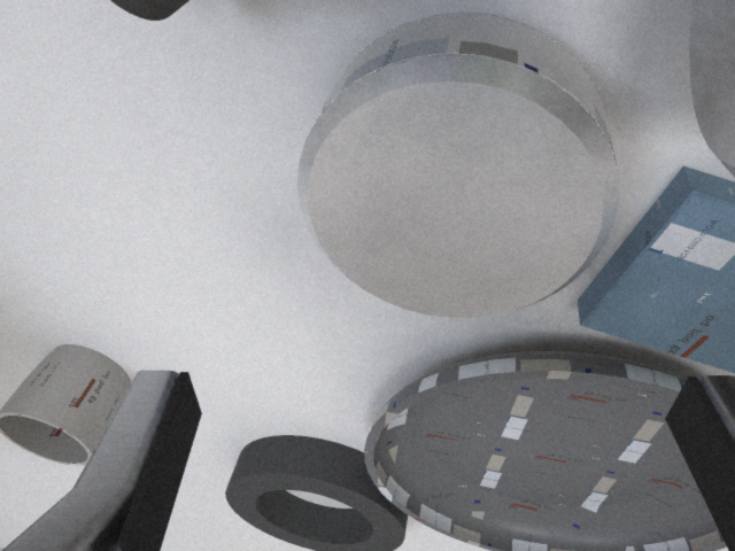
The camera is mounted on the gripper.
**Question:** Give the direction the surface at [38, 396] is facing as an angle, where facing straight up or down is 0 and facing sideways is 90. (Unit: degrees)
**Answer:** 89

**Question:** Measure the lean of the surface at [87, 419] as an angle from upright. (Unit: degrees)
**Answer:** 1

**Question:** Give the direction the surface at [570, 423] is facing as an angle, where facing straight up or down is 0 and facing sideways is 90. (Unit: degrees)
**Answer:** 0

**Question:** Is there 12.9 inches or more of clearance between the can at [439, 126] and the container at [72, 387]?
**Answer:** nope

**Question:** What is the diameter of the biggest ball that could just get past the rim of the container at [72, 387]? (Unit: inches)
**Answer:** 1.8

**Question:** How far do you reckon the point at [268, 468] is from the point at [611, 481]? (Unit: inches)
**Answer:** 7.3

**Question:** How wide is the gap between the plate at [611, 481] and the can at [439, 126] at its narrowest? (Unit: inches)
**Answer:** 1.5

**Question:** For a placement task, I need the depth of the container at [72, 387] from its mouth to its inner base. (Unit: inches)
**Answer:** 1.6

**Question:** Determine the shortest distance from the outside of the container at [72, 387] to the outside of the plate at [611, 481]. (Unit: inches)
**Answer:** 5.5

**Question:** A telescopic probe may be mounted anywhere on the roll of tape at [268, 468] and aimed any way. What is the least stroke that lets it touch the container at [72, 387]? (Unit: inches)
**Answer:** 3.0

